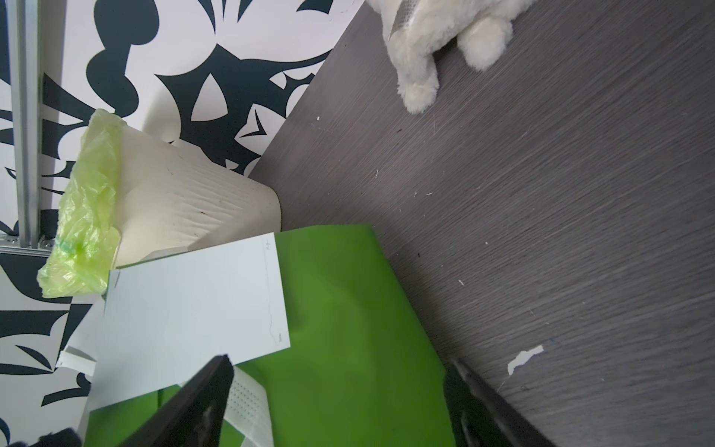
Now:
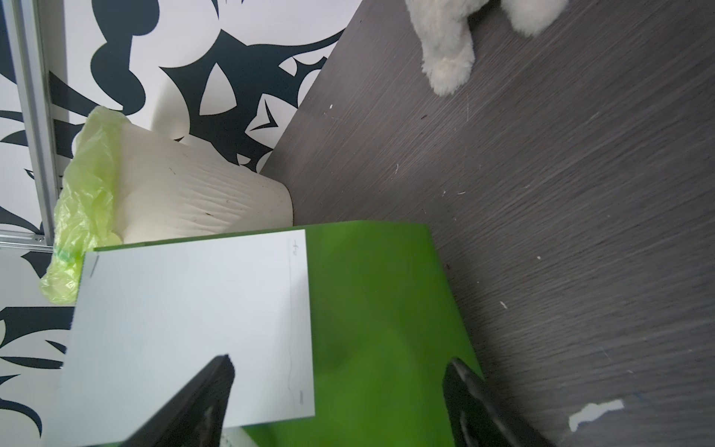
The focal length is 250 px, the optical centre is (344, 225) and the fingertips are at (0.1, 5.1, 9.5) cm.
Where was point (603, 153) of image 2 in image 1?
[529, 162]
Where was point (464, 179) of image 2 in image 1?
[431, 183]
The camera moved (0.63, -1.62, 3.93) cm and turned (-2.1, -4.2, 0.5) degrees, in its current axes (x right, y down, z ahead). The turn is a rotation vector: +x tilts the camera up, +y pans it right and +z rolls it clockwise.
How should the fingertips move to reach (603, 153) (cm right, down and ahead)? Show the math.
Match in image 1: (529, 162)
Lens distortion: small
Corrected for the turn = (529, 162) rotated by (2.1, 4.2, -0.5) degrees = (561, 146)
Parallax in x = 561 - 603 = -42 px
Pixels from centre = 561 - 344 = 217 px
Depth = (focal length * move right - pixels from centre * move ahead) / parallax = (250 * 0.63 - 217 * 3.93) / (-42) = (157.5 - 852.81) / (-42) = -695.31 / (-42) = 16.6 cm
Right of the camera ~ 17.2 cm
Down from the camera ~ -4.4 cm
From the fingertips = (right, down, depth) - fingertips = (17.2, -4.4, 16.6) - (0.1, 5.1, 9.5) = (17.1, -9.5, 7.1) cm
Between the fingers? no
